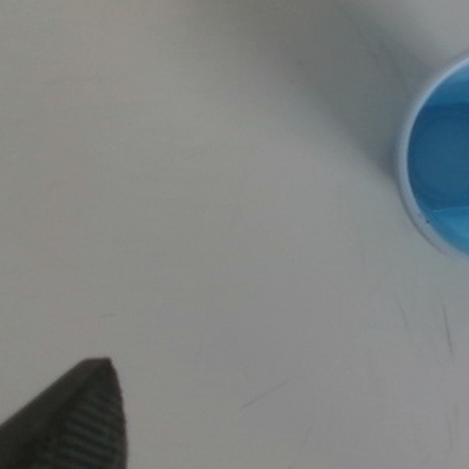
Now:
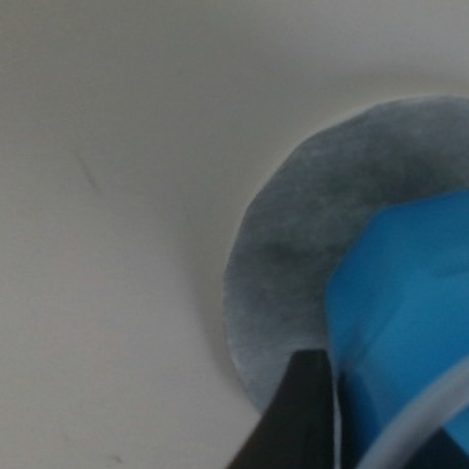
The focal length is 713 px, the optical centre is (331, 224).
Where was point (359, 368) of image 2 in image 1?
on the gripper
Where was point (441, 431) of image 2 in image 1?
on the gripper
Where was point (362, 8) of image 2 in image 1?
out of view
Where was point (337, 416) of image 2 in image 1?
on the gripper
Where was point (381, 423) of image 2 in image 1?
on the gripper
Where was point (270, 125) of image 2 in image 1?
out of view
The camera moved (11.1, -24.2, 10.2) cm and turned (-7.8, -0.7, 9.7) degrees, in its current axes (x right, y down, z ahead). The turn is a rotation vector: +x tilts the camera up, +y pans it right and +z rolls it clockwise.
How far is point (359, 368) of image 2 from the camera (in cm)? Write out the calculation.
In image 1: it moves with the camera, so can't triangulate
Depth by eye ≈ 10.8 cm
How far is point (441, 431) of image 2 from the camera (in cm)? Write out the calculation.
In image 1: it moves with the camera, so can't triangulate
Depth by eye ≈ 8.8 cm
